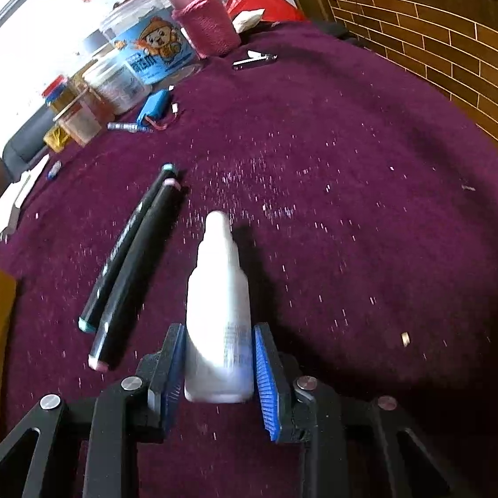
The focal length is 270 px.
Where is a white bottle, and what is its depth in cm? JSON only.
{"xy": [219, 330], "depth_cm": 11.0}
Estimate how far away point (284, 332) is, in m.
0.12
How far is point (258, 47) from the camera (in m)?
0.28
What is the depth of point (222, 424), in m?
0.11
